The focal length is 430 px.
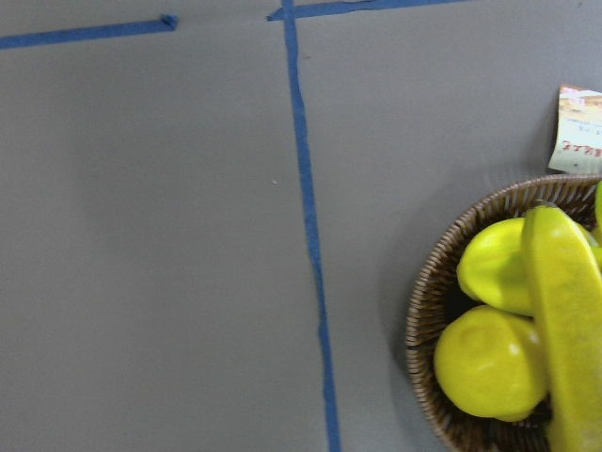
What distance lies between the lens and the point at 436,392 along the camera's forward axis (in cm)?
31.2

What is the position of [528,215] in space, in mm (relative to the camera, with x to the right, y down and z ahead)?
(139, -6, 267)

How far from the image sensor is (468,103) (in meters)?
0.355

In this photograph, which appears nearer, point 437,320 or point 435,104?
point 437,320

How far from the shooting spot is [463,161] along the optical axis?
354 millimetres

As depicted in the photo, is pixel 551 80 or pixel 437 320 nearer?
pixel 437 320

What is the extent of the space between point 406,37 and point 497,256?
0.626 ft

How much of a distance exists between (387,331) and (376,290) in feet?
0.112

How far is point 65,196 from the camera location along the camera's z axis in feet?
1.113

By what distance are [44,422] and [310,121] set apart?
0.314 m

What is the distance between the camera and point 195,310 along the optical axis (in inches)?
13.49

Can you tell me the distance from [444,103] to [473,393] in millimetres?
221

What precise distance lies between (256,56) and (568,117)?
256 millimetres

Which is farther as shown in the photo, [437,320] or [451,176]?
[451,176]

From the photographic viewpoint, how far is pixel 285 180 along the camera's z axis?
347 mm

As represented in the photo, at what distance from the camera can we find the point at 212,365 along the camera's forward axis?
343 mm

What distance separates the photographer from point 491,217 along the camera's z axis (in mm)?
317

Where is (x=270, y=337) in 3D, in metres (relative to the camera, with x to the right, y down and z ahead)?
(-0.025, 0.090, 0.345)

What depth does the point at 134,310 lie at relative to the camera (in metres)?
0.341

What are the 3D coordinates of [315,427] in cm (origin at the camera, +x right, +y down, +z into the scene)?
(1.1, 16.2, 34.5)

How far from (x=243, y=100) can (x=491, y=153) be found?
206 mm
